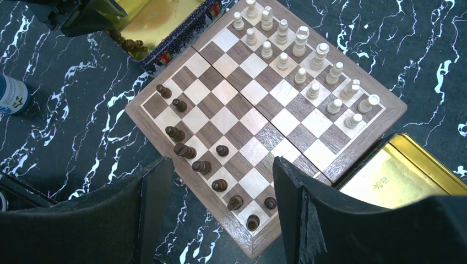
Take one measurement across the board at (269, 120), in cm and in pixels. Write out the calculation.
True size ≈ 28.2 cm
Edges: (195, 43), (330, 184)
Size in pixels = √((330 - 195)² + (184 - 43)²) = 195 px
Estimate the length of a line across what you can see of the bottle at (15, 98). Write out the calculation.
True size ≈ 6.1 cm
Edges: (15, 79), (15, 114)
Size in pixels = 114 - 79 = 35 px
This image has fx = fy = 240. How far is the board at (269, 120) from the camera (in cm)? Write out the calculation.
Distance from the camera = focal length × true size / size in pixels = 240 × 28.2 / 195 = 34.7 cm
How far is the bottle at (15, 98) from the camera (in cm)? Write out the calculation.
Distance from the camera = focal length × true size / size in pixels = 240 × 6.1 / 35 = 41.8 cm
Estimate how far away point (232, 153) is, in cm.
32.9
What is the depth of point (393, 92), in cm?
33.8
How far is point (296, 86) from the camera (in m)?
0.334
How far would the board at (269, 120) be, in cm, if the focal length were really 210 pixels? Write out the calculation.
Distance from the camera = focal length × true size / size in pixels = 210 × 28.2 / 195 = 30.4 cm
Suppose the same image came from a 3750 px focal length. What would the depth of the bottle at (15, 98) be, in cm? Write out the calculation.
Distance from the camera = focal length × true size / size in pixels = 3750 × 6.1 / 35 = 653.6 cm
